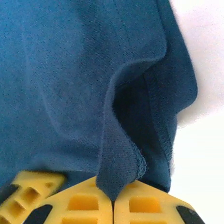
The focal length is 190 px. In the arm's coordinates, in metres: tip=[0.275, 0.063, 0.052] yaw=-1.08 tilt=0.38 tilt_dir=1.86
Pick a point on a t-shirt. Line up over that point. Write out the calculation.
T-shirt: at (45, 72)
Where the gripper would land: (134, 145)
Error right in the image ≈ -0.060 m
Error up in the image ≈ 0.047 m
Image right, in the arm's axes = (cos(yaw), sin(yaw)) = (cos(-1.08), sin(-1.08)) = (0.471, -0.882)
Image up, in the arm's axes = (-sin(yaw), cos(yaw)) = (0.882, 0.471)
Move = error right · image right + error up · image up = -0.060 · (0.471, -0.882) + 0.047 · (0.882, 0.471) = (0.013, 0.075) m
Target = tip + move = (0.275, 0.063) + (0.013, 0.075) = (0.288, 0.138) m
Distance to move = √(0.013² + 0.075²) = 0.076 m
Lined up before the move (within 0.02 m)? 0.076 ≥ 0.02, so no
